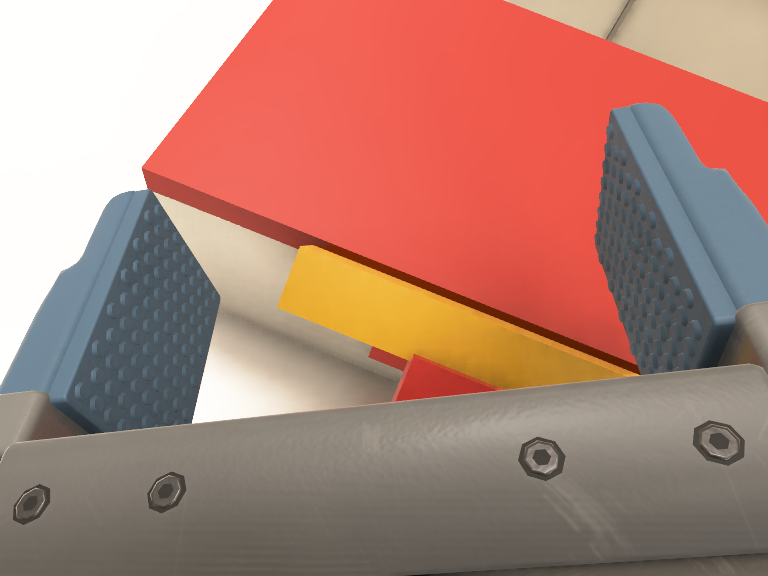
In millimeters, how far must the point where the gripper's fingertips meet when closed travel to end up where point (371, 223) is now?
27

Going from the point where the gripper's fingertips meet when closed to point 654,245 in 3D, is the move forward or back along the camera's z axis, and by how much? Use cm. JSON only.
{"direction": "back", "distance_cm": 3.8}

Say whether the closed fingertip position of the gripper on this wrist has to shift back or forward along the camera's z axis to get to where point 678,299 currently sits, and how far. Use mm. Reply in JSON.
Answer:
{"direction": "back", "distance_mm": 43}

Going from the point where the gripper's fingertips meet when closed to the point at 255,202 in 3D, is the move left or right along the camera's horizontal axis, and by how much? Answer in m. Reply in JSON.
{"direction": "left", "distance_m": 0.035}

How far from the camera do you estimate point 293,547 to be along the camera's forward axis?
6.0 centimetres

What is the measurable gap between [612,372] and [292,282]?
79 millimetres

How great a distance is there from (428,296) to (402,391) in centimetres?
2.4

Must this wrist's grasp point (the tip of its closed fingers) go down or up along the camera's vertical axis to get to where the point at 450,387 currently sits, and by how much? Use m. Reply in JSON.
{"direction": "down", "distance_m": 0.040}

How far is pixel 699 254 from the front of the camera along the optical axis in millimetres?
83

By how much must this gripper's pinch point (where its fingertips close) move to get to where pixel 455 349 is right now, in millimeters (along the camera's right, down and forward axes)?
(17, 31, 7)

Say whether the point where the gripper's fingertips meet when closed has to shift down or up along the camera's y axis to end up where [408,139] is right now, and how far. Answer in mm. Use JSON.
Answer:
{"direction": "up", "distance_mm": 29}

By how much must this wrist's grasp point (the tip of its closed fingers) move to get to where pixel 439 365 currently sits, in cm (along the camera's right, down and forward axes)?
(1.3, 3.5, 0.6)

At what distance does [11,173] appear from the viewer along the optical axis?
0.224m

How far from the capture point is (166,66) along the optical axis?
0.877 feet

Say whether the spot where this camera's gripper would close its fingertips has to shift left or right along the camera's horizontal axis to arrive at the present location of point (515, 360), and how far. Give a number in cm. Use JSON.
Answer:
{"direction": "right", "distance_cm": 3.1}

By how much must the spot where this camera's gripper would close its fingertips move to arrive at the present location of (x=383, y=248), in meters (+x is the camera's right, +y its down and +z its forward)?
(0.000, 0.006, 0.023)

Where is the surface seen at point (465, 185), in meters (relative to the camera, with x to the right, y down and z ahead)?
(0.024, -0.030, 0.169)

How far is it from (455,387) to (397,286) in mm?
27

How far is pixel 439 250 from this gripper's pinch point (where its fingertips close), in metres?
0.031

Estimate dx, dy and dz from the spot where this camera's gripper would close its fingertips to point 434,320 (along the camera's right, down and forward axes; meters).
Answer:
(0.012, 0.024, 0.007)
